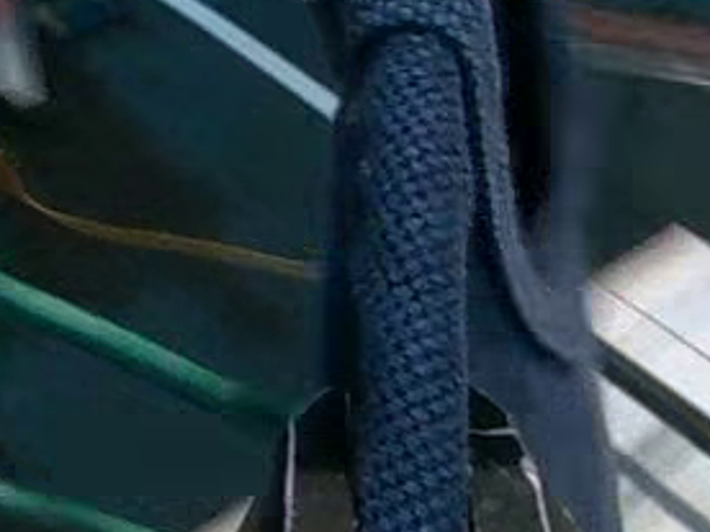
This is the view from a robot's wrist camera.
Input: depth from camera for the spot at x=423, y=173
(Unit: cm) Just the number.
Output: 8.4
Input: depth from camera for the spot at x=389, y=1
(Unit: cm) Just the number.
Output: 9.1
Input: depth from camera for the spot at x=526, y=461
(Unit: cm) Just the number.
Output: 8.4
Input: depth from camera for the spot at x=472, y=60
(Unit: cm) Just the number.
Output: 9.1
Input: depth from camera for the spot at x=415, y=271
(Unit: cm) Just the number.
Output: 8.1
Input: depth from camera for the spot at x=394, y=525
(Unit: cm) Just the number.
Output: 7.6
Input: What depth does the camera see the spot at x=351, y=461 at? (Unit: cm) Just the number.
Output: 7.9
